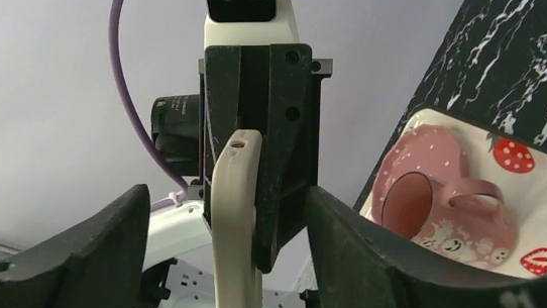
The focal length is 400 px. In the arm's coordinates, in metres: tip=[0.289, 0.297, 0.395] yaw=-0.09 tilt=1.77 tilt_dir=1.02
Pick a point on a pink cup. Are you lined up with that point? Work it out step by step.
Pink cup: pixel (446, 218)
Spot straight below the gripper: (249, 199)
Error right in the image ≈ -0.052 m (measured in the arm's xy plane; from this camera angle, the point appears right of the landing spot)
Error up in the image ≈ 0.225 m (measured in the arm's xy plane; from this camera angle, the point appears below the landing spot)
Image right, in the arm's axes = (cos(yaw), sin(yaw)) = (cos(-0.09), sin(-0.09)) = (0.996, -0.090)
Image up, in the arm's axes = (-sin(yaw), cos(yaw)) = (0.090, 0.996)
Move = error right × image right + error up × image up = -0.052 × (0.996, -0.090) + 0.225 × (0.090, 0.996) = (-0.032, 0.229) m
New position = tip + move = (0.289, 0.297) + (-0.032, 0.229) = (0.257, 0.526) m
Length of the move = √((-0.032)² + 0.229²) = 0.231 m
Lined up (within 0.02 m)? 0.231 ≥ 0.02, so no
